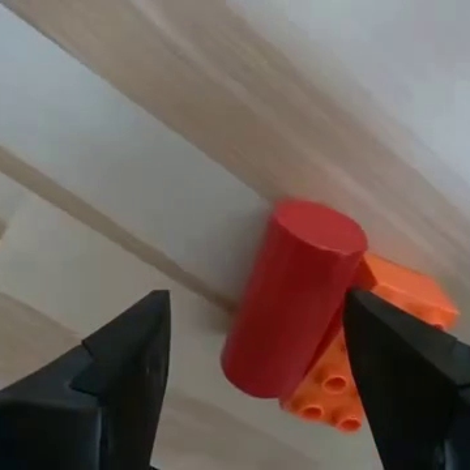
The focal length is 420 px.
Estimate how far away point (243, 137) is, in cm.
13.0
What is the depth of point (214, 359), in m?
0.18
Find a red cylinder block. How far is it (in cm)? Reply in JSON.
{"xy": [313, 247], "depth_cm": 11.6}
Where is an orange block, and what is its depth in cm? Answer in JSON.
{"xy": [325, 402], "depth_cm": 14.8}
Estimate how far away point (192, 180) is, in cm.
13.8
